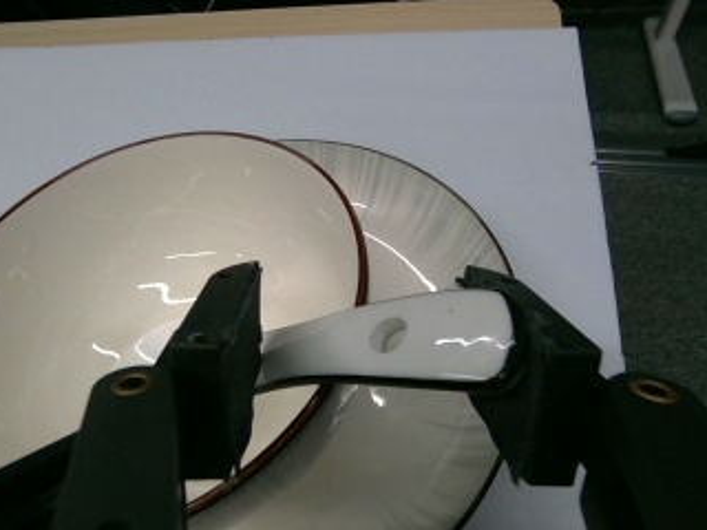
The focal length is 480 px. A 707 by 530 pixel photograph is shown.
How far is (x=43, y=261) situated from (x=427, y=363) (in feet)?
0.408

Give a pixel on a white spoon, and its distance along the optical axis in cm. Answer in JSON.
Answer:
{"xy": [420, 336], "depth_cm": 8.0}

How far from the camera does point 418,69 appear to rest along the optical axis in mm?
292

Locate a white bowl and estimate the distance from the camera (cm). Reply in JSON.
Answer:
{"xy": [98, 290], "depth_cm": 15.2}

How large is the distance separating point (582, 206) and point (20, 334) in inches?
8.49

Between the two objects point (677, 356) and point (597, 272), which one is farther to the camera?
point (677, 356)

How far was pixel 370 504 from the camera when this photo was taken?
135 mm

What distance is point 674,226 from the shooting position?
1086 mm

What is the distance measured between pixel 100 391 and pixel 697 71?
175.5cm

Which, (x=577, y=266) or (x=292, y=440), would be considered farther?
(x=577, y=266)

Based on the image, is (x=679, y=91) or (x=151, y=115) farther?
(x=679, y=91)

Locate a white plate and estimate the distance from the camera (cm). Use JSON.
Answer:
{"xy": [420, 232], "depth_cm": 19.0}

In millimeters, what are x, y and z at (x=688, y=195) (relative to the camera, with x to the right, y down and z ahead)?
(745, -156, 1134)

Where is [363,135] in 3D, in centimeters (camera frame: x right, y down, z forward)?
(0.5, -6.9, 25.7)

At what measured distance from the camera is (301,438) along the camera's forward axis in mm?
94

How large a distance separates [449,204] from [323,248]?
0.064 metres

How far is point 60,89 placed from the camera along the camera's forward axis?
327 millimetres

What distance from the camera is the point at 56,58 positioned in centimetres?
35.9

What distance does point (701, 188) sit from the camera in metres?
1.143

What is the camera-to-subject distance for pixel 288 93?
0.289 m
